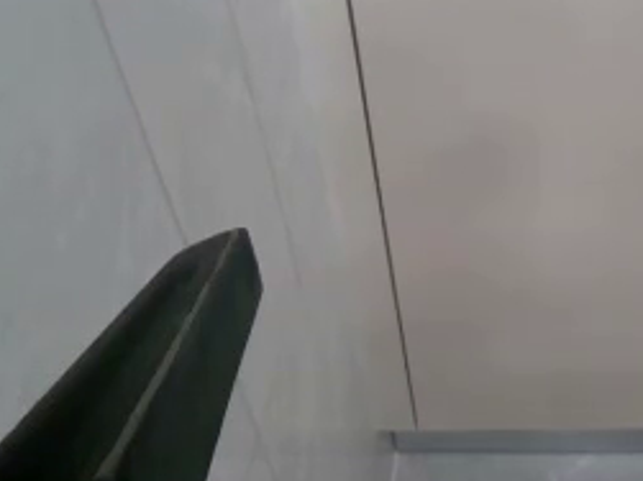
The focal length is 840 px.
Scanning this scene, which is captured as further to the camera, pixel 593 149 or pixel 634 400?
pixel 634 400

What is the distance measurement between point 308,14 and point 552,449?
53.0 centimetres

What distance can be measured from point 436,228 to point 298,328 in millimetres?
159

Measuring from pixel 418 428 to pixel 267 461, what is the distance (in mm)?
348

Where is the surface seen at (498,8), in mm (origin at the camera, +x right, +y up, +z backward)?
(97, 127, -454)

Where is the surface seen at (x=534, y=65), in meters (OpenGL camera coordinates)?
(0.124, 0.103, -0.478)

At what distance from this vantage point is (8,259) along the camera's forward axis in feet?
0.708

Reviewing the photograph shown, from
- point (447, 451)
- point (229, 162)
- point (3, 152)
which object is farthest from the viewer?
point (447, 451)

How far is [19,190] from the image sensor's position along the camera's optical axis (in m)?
0.219

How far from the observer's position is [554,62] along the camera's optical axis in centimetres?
47.5

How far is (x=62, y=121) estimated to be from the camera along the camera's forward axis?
0.774 ft

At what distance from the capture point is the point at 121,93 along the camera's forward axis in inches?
10.49

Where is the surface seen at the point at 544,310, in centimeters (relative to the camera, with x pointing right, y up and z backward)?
(16.9, -5.2, -61.5)

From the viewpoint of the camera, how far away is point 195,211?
0.321m

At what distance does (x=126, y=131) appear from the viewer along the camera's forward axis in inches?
10.56

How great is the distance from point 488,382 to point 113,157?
48.5 cm

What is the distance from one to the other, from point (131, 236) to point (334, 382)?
0.982 ft

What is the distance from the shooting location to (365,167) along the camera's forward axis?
548mm

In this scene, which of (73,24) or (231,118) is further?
(231,118)

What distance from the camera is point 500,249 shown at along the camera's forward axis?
1.912 ft

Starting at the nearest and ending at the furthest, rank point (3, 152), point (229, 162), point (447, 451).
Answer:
point (3, 152), point (229, 162), point (447, 451)

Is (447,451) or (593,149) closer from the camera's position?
(593,149)

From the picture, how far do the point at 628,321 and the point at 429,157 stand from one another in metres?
0.214
